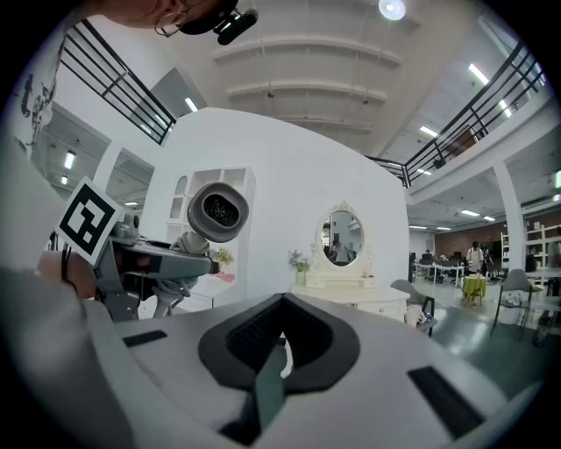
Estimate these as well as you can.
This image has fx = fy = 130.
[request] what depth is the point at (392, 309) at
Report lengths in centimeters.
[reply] 73.6 centimeters
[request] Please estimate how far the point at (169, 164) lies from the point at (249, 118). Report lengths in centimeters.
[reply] 148.6 centimeters
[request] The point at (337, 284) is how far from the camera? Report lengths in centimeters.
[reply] 116.5 centimeters
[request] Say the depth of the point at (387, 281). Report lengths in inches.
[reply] 45.4 inches
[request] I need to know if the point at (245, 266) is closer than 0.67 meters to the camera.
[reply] no
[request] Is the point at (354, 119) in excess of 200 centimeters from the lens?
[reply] yes
